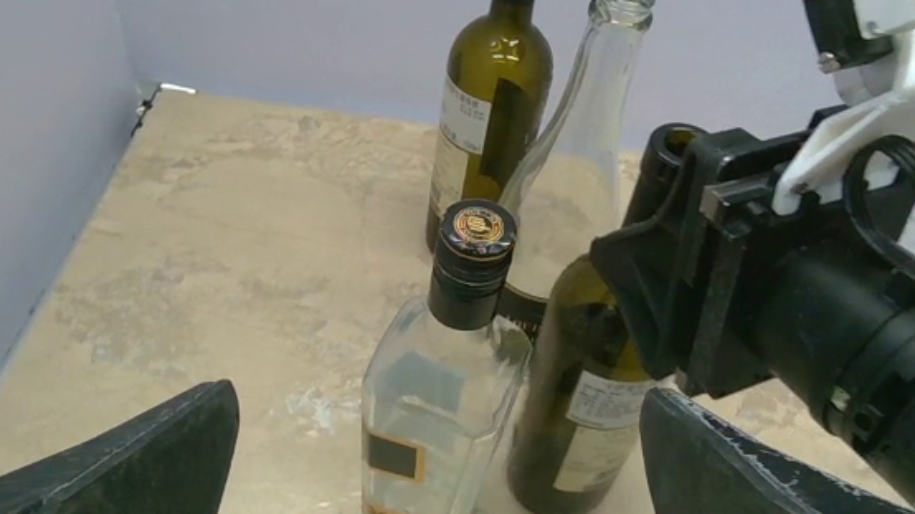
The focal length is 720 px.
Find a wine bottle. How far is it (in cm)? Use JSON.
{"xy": [501, 53], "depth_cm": 47.3}
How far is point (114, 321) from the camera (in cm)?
53.7
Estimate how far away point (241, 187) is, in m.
0.65
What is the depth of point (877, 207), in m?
0.22
